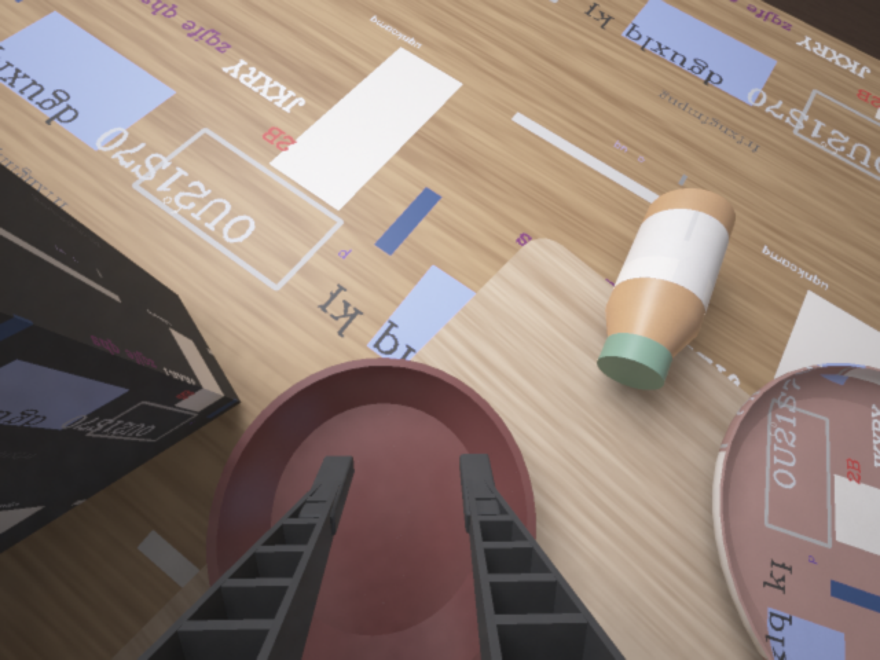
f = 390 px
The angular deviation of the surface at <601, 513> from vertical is 90 degrees.
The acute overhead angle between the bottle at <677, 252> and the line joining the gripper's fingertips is 60 degrees.
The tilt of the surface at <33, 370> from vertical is 0 degrees.
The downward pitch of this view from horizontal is 71 degrees.
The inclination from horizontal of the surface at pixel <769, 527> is 0 degrees.
